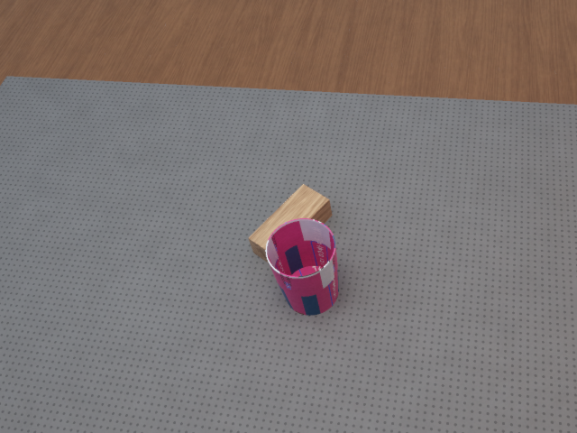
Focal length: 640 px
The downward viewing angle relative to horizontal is 53°.
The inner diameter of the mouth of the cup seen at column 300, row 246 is 9.2 centimetres.
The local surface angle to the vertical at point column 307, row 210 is 90°.
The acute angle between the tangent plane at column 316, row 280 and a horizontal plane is 88°.
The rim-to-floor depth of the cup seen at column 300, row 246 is 11.4 centimetres.
